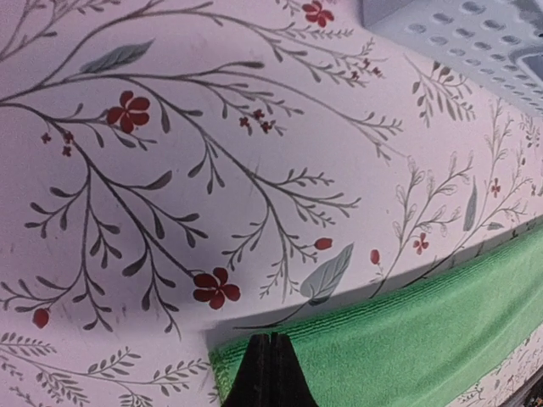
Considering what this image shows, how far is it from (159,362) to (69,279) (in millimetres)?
53

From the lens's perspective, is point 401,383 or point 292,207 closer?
point 292,207

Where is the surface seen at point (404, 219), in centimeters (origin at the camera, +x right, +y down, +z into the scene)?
(6.9, 1.0, 13.6)

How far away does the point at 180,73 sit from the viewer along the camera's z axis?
97 millimetres

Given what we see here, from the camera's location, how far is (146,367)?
106 mm

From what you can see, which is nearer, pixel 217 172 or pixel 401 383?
pixel 217 172

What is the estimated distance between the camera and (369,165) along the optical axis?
0.413 feet

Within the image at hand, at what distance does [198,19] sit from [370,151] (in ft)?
0.306

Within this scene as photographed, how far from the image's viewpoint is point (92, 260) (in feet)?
0.314

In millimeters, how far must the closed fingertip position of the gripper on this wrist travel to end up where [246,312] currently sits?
25

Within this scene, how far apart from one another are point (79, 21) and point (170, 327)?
13.1cm

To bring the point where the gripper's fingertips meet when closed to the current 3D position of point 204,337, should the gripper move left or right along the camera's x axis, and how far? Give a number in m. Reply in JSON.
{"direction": "left", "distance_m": 0.028}

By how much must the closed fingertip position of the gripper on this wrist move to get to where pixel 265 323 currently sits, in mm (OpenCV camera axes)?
(-2, 3, 26)

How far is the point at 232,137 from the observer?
10.7 cm

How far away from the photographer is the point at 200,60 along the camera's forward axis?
0.325 feet

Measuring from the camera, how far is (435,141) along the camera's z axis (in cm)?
13.8

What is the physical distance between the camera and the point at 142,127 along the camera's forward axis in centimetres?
9.6

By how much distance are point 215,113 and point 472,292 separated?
0.190 meters

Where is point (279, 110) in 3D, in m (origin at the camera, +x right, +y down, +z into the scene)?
(0.004, -0.035, 0.111)

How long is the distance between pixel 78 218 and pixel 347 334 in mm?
128

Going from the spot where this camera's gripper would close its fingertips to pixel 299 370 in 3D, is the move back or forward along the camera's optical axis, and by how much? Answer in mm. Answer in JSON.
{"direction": "back", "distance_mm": 24}

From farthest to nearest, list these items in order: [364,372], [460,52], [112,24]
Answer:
[364,372]
[460,52]
[112,24]

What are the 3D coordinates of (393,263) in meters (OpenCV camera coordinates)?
(0.064, 0.033, 0.137)

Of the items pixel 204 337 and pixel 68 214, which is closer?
pixel 68 214

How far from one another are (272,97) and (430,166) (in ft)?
0.305

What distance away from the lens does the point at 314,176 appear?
0.118 metres

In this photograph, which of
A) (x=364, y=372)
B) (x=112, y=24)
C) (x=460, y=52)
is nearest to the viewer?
(x=112, y=24)
